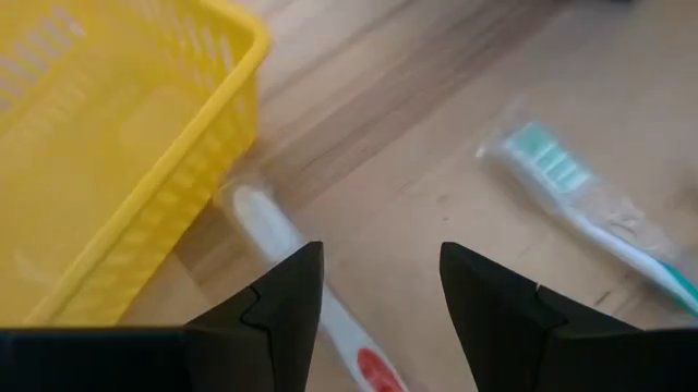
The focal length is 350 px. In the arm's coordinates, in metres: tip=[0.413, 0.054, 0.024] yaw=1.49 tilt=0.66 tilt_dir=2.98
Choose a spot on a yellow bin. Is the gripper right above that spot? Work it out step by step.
Yellow bin: at (99, 154)
Spot straight below the gripper: (374, 270)
Error right in the image ≈ -0.112 m
Error up in the image ≈ 0.047 m
Image right, in the arm's axes = (cos(yaw), sin(yaw)) = (cos(1.49), sin(1.49)) = (0.081, 0.997)
Image up, in the arm's axes = (-sin(yaw), cos(yaw)) = (-0.997, 0.081)
Move = error right × image right + error up × image up = -0.112 × (0.081, 0.997) + 0.047 × (-0.997, 0.081) = (-0.056, -0.108) m
Target = tip + move = (0.413, 0.054) + (-0.056, -0.108) = (0.357, -0.054) m
Distance to move = √((-0.056)² + (-0.108)²) = 0.122 m
Lined up (within 0.02 m)? 0.122 ≥ 0.02, so no
